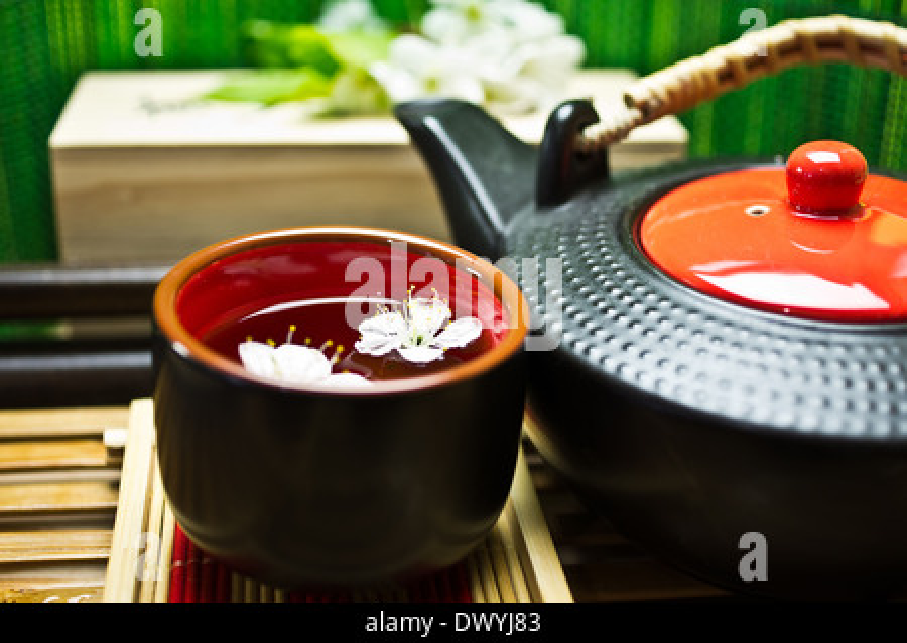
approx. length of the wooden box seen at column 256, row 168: 214 millimetres
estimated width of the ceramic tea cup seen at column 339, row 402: 71 millimetres
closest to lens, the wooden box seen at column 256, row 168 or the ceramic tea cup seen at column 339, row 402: The ceramic tea cup
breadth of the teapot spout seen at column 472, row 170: 25 millimetres
